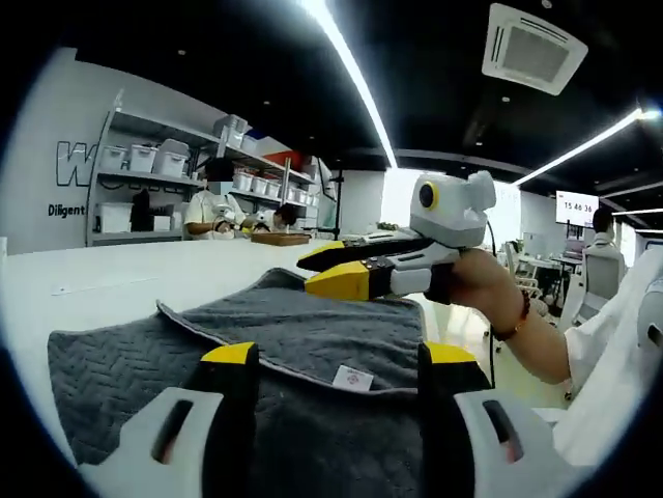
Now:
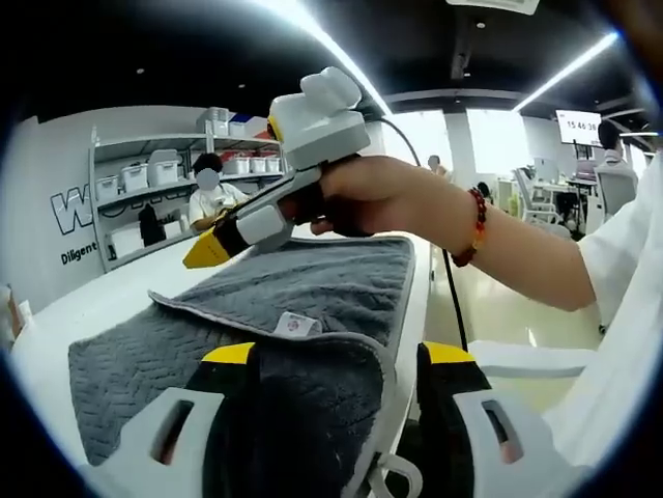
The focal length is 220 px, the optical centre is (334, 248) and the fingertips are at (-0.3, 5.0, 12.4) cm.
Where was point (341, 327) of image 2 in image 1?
[384, 382]
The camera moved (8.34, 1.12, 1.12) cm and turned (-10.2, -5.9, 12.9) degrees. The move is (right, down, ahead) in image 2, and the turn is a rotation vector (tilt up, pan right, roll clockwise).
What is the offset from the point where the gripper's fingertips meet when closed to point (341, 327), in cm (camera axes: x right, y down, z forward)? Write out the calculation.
Same point in image 1: (384, 382)
Lens distortion: too large to triangulate
Estimated depth: about 18.1 cm
Right of the camera: about 0.6 cm
Down from the camera: about 6.8 cm
From the fingertips = (right, down, depth) - fingertips = (0.6, 6.8, 18.1) - (-0.3, 5.0, 12.4) = (0.9, 1.8, 5.7) cm
If I closed now, would that point be between the fingertips? no
